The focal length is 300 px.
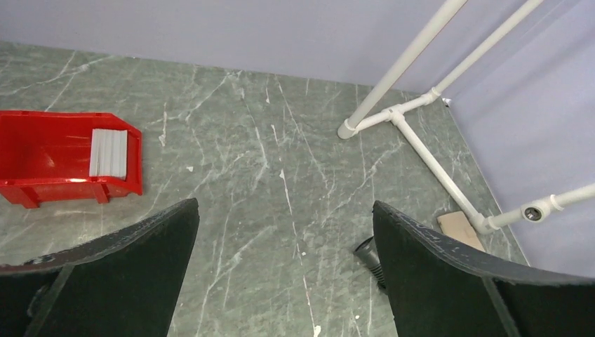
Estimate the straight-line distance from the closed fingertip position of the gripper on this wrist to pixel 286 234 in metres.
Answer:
0.421

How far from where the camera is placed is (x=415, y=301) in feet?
0.312

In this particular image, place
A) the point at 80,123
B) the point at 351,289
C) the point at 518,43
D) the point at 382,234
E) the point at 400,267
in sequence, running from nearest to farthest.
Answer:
the point at 400,267
the point at 382,234
the point at 80,123
the point at 351,289
the point at 518,43

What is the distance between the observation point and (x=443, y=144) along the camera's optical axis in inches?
33.82

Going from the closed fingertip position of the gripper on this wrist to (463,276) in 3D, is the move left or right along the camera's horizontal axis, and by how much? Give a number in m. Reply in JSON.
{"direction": "right", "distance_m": 0.044}

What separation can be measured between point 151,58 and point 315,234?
50.8 centimetres

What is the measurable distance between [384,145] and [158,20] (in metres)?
0.568

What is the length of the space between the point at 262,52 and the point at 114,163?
1.330 feet

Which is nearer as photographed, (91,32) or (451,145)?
(91,32)

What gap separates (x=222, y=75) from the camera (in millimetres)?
694

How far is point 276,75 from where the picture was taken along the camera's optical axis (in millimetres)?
757

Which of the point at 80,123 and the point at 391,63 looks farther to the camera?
the point at 391,63

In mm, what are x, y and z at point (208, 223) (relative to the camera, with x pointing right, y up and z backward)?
(-151, -91, -518)

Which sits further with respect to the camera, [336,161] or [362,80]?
[362,80]

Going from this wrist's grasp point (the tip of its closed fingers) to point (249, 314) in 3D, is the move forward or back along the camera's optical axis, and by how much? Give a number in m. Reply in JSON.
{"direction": "forward", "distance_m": 0.322}

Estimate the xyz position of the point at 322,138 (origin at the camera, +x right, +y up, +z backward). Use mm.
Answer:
(60, 74, -705)

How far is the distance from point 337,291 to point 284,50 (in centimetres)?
53.1

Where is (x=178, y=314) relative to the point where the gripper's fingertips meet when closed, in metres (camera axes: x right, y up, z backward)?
(-0.166, -0.192, -0.289)

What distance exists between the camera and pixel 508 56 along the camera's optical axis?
822 millimetres

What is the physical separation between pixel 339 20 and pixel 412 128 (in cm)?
36.5

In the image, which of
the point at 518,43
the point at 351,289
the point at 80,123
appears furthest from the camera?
the point at 518,43

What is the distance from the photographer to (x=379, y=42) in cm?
73.6

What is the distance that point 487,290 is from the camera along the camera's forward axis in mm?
60

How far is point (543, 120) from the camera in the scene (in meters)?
0.749

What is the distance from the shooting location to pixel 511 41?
79.1cm

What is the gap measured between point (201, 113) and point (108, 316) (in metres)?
0.586

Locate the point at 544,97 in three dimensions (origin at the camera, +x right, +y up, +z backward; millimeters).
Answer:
(619, 181, -746)
